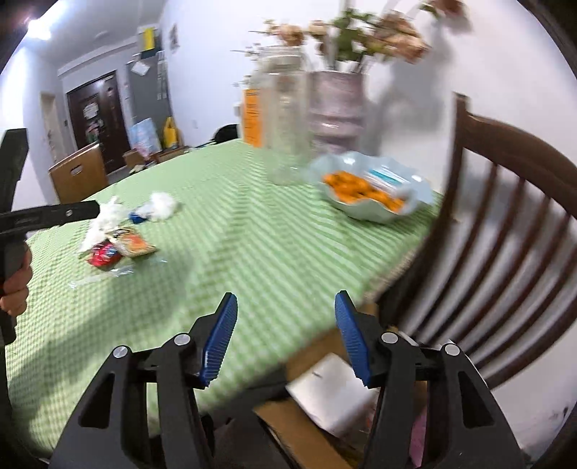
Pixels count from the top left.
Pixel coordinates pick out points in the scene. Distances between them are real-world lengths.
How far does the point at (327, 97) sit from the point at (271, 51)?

5.8 in

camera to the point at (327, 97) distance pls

14.7 in

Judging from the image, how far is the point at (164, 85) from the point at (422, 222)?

128.1 in

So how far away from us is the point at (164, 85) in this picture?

81.5 in

